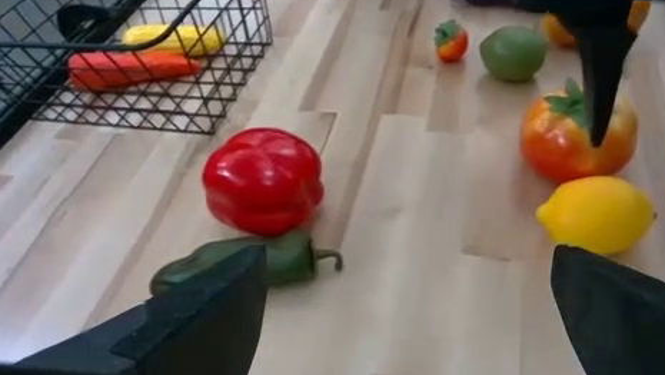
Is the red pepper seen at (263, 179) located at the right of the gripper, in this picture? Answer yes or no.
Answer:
no
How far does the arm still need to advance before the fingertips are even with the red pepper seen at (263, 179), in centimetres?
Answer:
approximately 20.6 centimetres
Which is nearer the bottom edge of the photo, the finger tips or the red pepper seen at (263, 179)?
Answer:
the finger tips
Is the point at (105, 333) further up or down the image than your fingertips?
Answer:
down
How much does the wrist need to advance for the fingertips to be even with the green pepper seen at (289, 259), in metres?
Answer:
approximately 0.183 metres
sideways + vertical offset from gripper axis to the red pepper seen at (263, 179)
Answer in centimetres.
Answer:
left by 8.4 centimetres, down by 5.2 centimetres
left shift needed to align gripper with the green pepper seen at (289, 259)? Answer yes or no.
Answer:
yes
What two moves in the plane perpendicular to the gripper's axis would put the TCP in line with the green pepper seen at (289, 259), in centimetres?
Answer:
left by 6.6 centimetres, down by 10.1 centimetres
